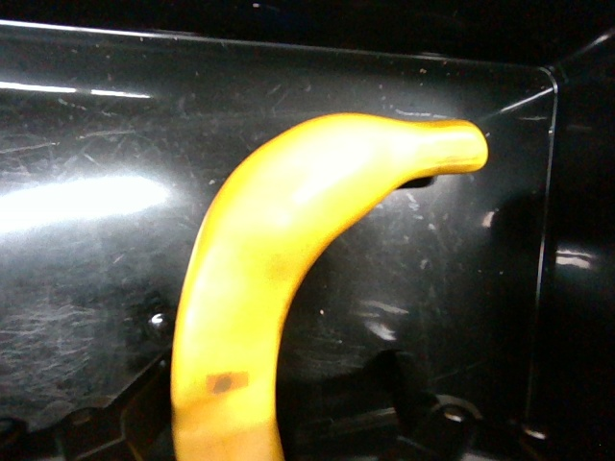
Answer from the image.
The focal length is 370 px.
distance camera the banana seen at <279, 250>
Answer:
~10.4 cm
Depth estimate for point <78, 245>, please.
Answer:
~13.9 cm
Depth comparison between point <432, 138> and point <99, 363>: which is farther?
Answer:
Point <99, 363>
what's the real distance the banana seen at <279, 250> to point <305, 45>
Answer:
~8.4 cm
Please give distance of point <99, 363> from point <320, 353>.
Answer:
~8.5 cm
In this picture, how far from the camera is point <305, 45>?
Answer:
~14.0 cm
